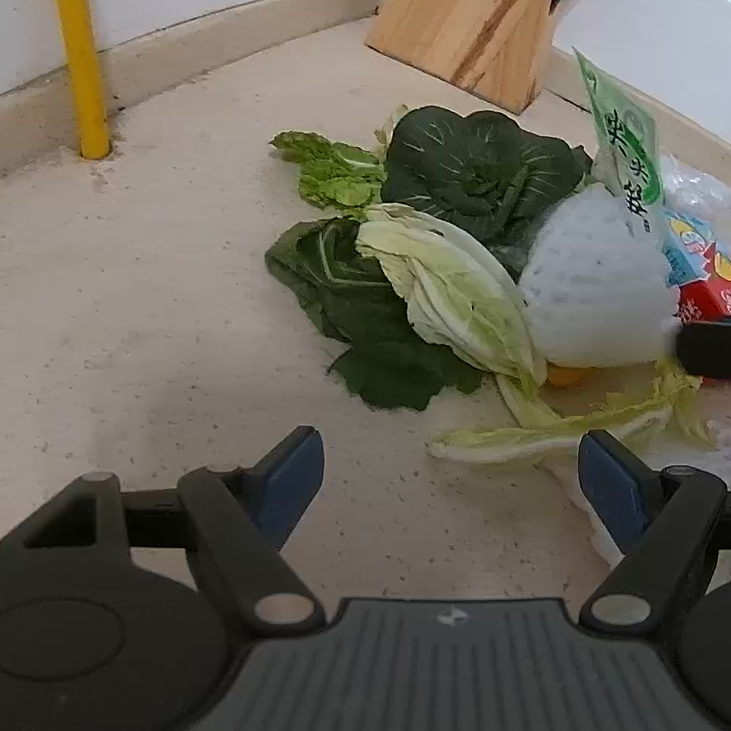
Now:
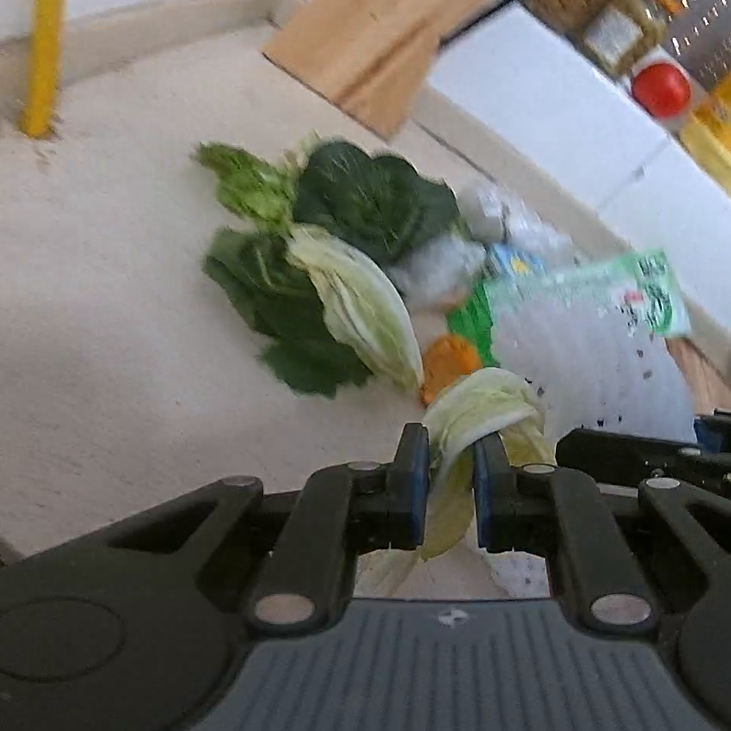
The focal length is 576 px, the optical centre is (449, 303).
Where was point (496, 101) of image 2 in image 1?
[637, 56]
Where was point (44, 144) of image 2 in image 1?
[103, 163]
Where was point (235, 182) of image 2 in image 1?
[311, 171]
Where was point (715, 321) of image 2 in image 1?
out of view
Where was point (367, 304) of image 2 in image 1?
[459, 290]
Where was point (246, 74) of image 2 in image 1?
[346, 67]
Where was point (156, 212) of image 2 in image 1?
[223, 216]
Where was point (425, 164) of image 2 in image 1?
[566, 134]
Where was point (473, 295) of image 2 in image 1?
hidden
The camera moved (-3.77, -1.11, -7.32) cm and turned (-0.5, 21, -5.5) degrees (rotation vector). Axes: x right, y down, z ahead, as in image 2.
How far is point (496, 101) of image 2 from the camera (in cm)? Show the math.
In image 1: (637, 56)
Lens distortion: too large to triangulate
Depth by eye ~ 59.2 cm
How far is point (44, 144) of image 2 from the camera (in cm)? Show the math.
In image 1: (103, 163)
Lens distortion: too large to triangulate
Depth by eye ~ 26.2 cm
